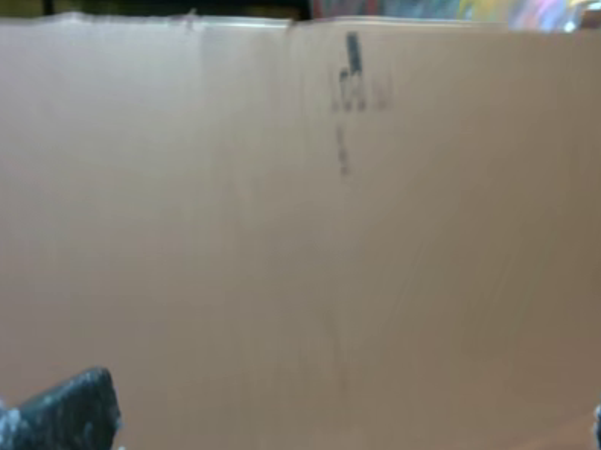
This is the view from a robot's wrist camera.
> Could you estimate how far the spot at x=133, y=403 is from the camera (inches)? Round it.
26 inches
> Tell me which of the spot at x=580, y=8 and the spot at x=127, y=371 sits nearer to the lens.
the spot at x=127, y=371
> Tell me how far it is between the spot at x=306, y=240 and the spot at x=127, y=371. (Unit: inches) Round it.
12 inches
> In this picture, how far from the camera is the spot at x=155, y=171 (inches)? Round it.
27 inches
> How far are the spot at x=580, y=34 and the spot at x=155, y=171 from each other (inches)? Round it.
34 inches
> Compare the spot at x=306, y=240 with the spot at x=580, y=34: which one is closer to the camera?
the spot at x=306, y=240
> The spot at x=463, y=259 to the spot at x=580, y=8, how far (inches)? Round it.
28 inches
